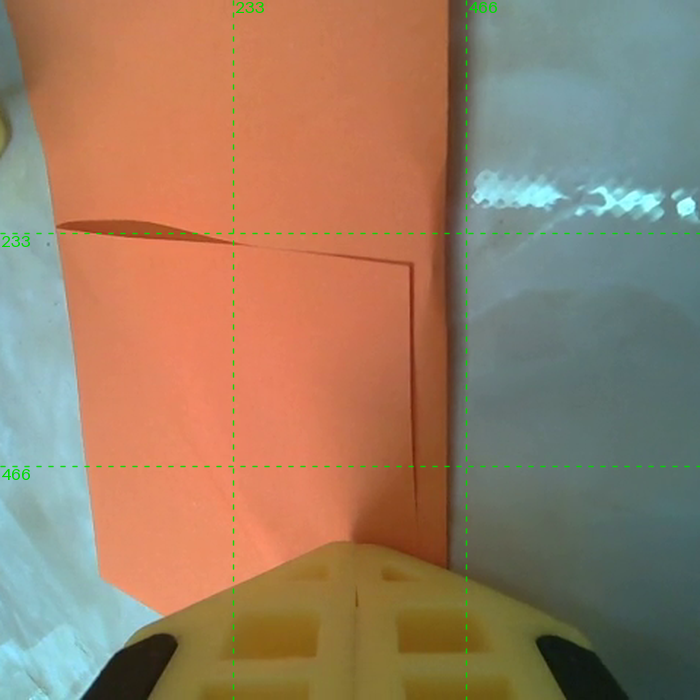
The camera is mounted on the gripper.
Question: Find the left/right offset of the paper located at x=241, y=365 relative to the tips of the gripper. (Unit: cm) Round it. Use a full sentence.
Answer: The off-center distance of the paper located at x=241, y=365 from the gripper centerline is 2 cm to the left.

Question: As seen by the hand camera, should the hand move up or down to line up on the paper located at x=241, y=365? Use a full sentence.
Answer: From the wrist cam's viewpoint, getting the tool on the paper located at x=241, y=365 means going up.

